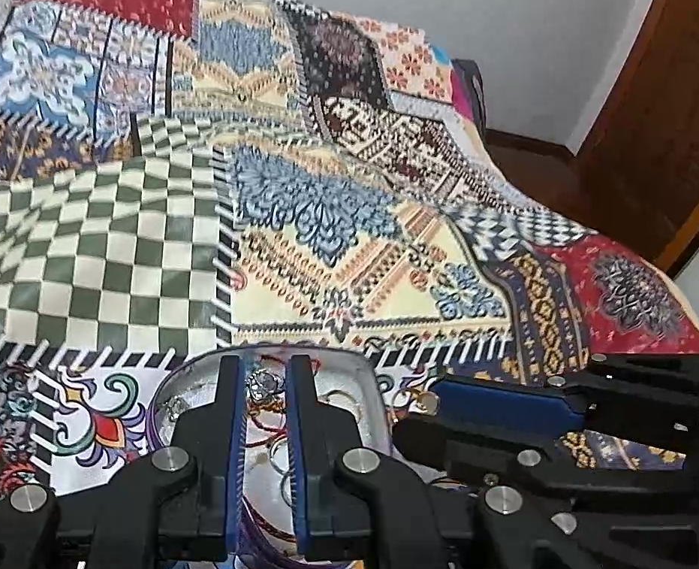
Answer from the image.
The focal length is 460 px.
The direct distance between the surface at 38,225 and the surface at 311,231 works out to 0.151 meters.
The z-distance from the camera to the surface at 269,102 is 0.522 meters.
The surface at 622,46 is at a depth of 1.689 meters.
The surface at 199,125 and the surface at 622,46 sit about 2.169 meters from each other.
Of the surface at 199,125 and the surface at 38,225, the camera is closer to the surface at 38,225.
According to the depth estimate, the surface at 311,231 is 0.261 meters from the camera.
